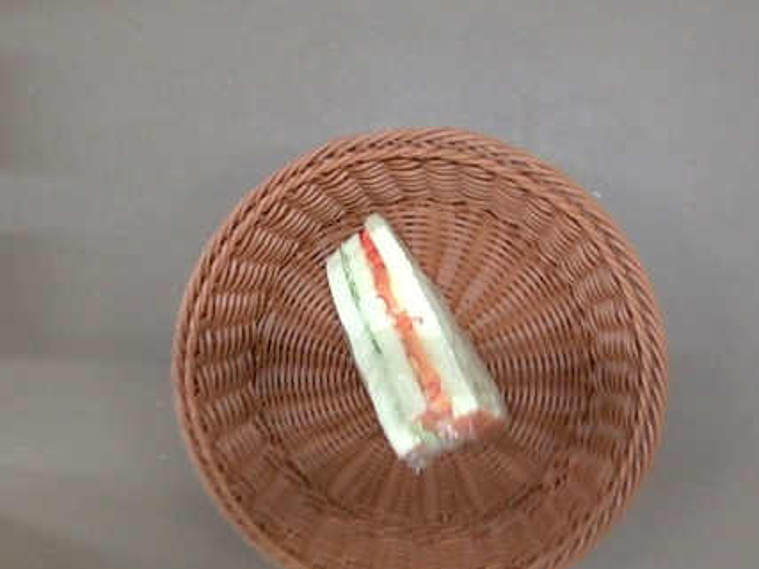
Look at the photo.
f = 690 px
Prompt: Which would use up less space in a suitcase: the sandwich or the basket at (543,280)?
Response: the sandwich

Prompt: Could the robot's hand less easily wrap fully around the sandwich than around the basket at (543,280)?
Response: no

